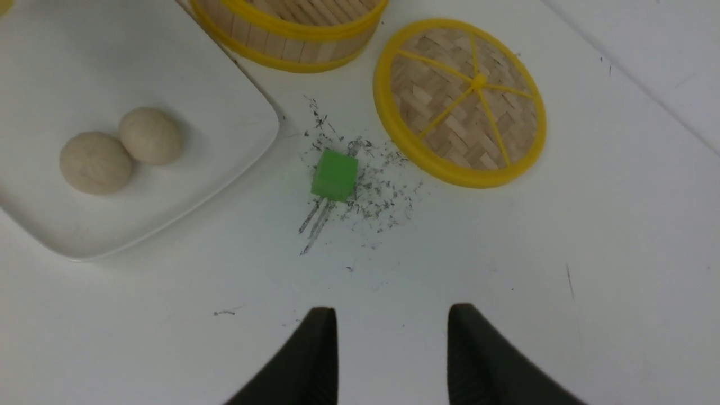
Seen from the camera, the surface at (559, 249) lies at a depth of 589 mm.
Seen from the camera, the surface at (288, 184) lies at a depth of 507 mm.
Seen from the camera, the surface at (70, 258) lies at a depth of 397 mm.
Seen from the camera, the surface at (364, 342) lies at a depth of 471 mm.
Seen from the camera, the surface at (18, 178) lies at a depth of 420 mm.
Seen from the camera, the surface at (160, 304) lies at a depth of 425 mm.
